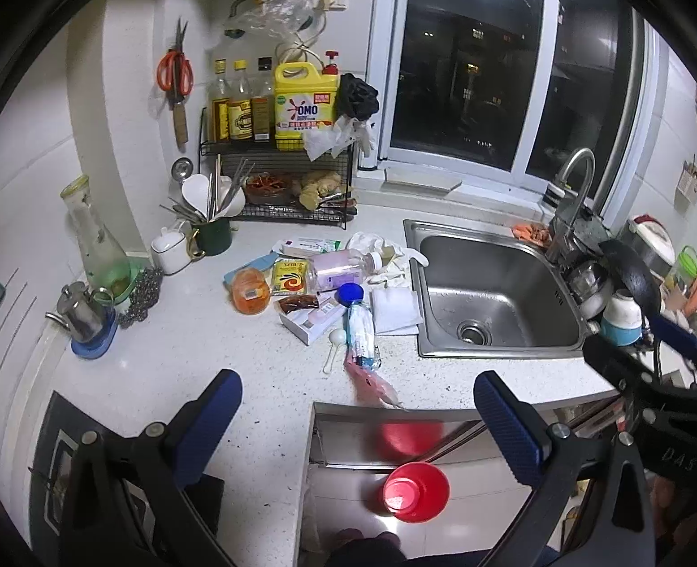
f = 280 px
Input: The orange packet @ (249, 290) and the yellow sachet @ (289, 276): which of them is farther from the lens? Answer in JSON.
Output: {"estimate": "yellow sachet"}
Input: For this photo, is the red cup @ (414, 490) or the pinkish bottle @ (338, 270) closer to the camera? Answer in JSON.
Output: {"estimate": "pinkish bottle"}
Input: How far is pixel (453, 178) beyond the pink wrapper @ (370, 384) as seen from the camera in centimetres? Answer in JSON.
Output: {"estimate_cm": 38.4}
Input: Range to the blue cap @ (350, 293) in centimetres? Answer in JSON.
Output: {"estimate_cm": 45.5}
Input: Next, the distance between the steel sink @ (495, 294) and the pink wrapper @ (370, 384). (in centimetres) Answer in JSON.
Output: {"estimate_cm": 60.2}
